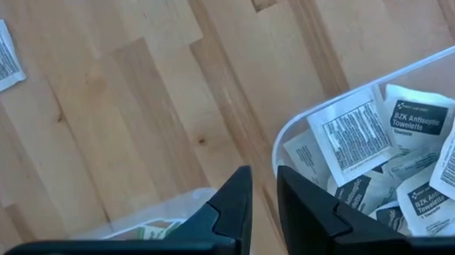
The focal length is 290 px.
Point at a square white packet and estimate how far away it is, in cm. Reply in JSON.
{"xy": [351, 128], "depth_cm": 19.9}
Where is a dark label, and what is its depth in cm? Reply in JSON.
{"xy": [416, 117], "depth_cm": 20.0}
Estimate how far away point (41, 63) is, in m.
0.229
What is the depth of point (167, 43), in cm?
22.1
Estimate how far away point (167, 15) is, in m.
0.219
